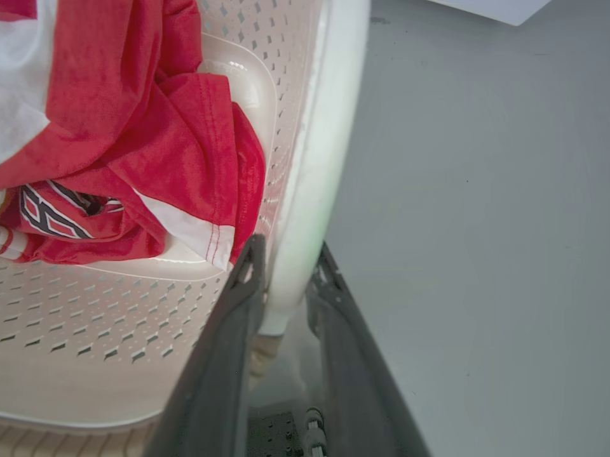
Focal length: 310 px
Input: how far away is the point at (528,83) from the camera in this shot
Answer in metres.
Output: 0.433
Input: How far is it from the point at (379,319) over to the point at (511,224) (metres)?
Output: 0.214
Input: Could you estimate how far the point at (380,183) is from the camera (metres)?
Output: 0.420
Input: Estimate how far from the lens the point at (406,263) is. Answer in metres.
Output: 0.418
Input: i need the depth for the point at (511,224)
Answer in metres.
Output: 0.428
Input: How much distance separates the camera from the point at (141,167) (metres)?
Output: 0.196
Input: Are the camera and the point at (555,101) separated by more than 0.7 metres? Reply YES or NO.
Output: NO
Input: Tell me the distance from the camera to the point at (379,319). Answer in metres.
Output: 0.413
